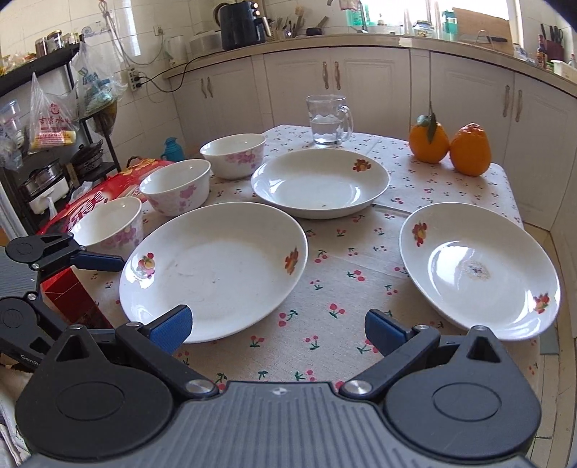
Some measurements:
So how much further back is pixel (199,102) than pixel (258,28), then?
447mm
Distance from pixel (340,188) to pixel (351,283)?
176mm
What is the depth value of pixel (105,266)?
226mm
